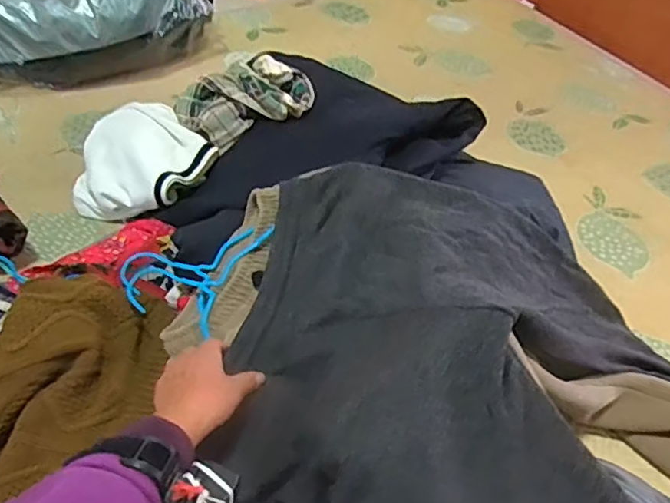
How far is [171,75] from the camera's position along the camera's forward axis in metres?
1.372

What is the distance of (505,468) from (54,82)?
1.186 metres

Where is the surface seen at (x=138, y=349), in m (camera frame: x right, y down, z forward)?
(-0.222, 0.112, 0.638)

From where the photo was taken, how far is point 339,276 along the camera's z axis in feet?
2.060

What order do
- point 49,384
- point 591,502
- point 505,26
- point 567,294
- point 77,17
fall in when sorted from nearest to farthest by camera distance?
point 591,502 → point 49,384 → point 567,294 → point 77,17 → point 505,26

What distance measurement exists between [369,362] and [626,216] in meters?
0.835

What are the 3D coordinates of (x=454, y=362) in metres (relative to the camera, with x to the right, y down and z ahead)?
(0.105, 0.099, 0.510)

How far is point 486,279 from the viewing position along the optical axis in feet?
2.177

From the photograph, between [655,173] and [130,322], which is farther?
[655,173]

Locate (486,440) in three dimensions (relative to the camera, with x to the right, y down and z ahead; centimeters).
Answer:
(12.9, 16.3, 48.9)

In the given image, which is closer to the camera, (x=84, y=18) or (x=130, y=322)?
(x=130, y=322)

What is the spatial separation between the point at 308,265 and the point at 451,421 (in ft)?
0.820

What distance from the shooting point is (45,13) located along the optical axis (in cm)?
121.3

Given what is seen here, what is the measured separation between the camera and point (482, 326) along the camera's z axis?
52.6 cm

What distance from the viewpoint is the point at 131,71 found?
1.289 m

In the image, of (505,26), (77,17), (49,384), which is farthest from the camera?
(505,26)

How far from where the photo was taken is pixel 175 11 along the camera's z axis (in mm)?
1293

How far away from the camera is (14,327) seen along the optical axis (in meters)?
0.593

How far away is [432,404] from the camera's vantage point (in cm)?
48.8

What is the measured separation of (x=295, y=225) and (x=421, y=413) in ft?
0.964

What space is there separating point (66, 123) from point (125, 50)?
0.646 ft

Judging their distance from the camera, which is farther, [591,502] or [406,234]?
[406,234]
